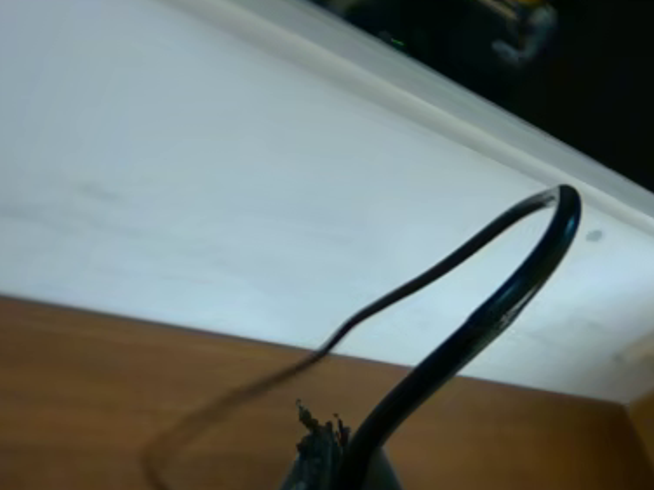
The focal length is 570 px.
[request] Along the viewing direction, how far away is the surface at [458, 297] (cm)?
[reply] roughly 72.2 centimeters
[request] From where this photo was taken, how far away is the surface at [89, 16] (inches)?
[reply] roughly 15.1 inches
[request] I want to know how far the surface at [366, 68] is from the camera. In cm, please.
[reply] roughly 46.2 centimeters
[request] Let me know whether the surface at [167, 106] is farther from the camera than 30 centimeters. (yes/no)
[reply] yes
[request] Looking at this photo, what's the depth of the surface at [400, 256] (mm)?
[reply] roughly 637 millimeters
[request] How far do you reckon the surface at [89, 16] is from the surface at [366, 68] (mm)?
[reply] roughly 205 millimeters
